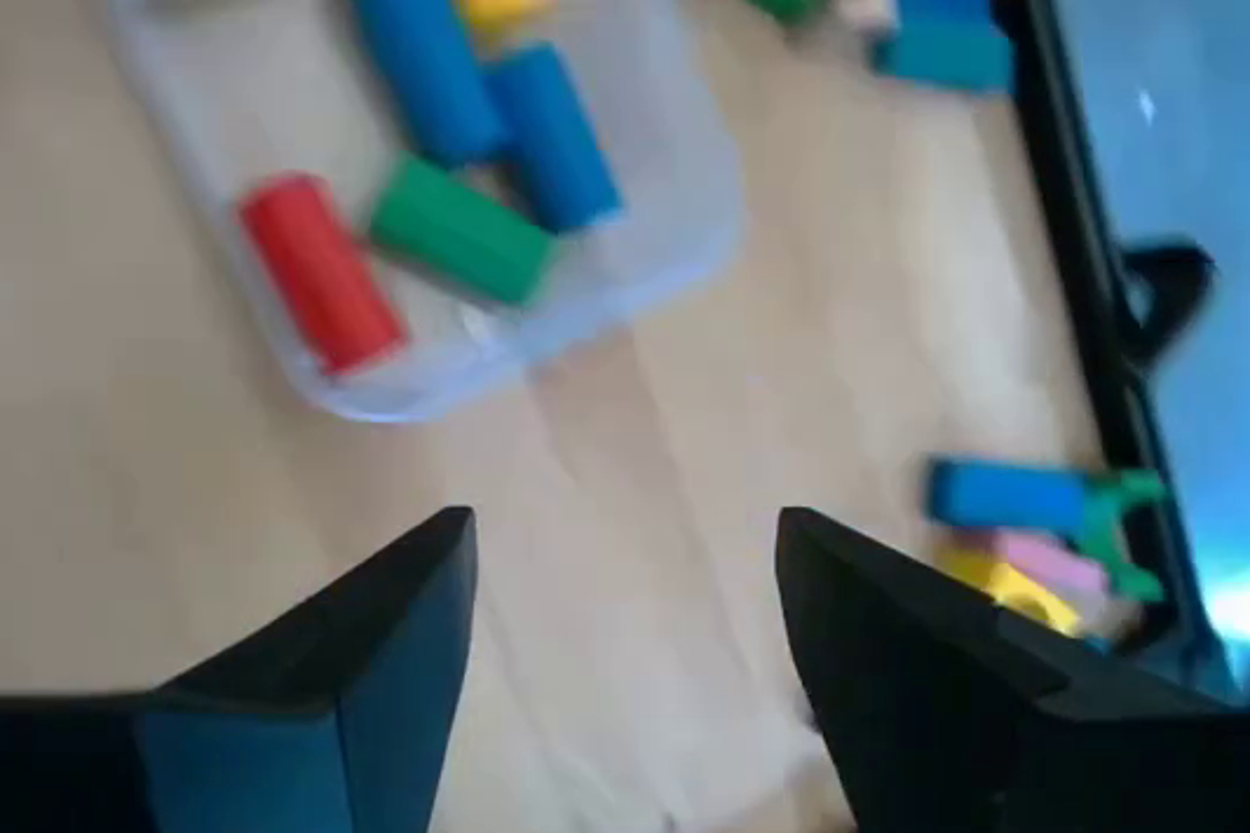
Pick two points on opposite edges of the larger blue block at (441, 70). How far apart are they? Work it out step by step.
Real size ≈ 2.9 cm
Opposite edges: (396, 93), (473, 54)
Apparent size = √((473 − 396)² + (93 − 54)²) = 86 px
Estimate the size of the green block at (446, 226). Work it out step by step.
Real size ≈ 5.7 cm
Opposite edges: (385, 195), (542, 274)
Apparent size = √((542 − 385)² + (274 − 195)²) = 176 px
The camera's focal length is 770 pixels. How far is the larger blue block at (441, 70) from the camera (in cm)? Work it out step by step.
Depth = focal length × real size / apparent size = 770 × 2.9 / 86 = 26.0 cm
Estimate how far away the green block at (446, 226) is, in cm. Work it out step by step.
Depth = focal length × real size / apparent size = 770 × 5.7 / 176 = 24.9 cm
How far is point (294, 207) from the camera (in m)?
0.234
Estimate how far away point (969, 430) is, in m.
0.375
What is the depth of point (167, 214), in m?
0.250
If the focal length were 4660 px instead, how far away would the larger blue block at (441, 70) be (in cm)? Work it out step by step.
Depth = focal length × real size / apparent size = 4660 × 2.9 / 86 = 157.1 cm
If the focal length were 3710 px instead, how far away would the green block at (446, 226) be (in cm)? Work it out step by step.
Depth = focal length × real size / apparent size = 3710 × 5.7 / 176 = 120.2 cm
